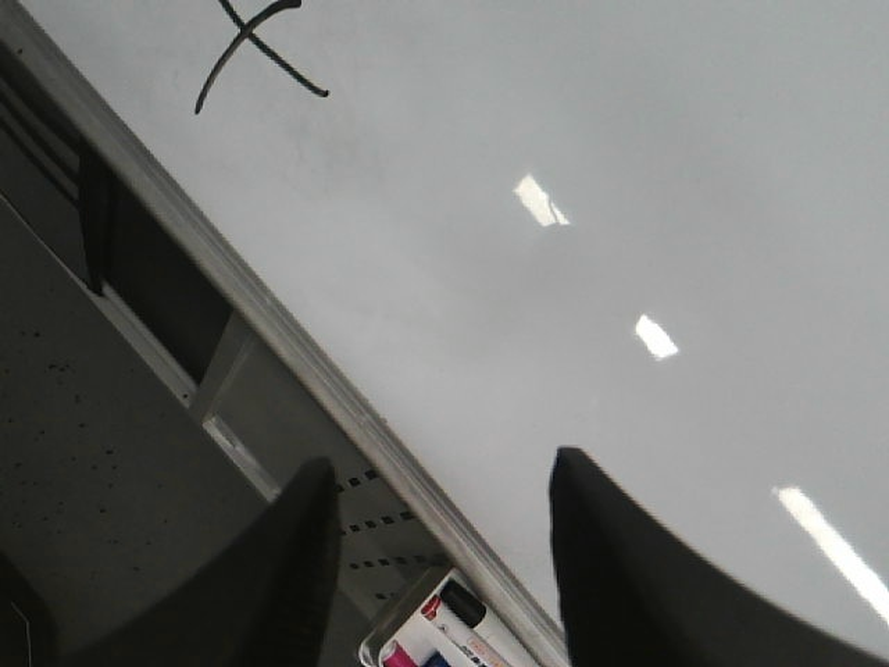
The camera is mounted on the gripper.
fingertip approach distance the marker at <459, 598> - 273 mm.
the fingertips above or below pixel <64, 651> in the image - Above.
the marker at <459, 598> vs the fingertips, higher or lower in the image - Lower.
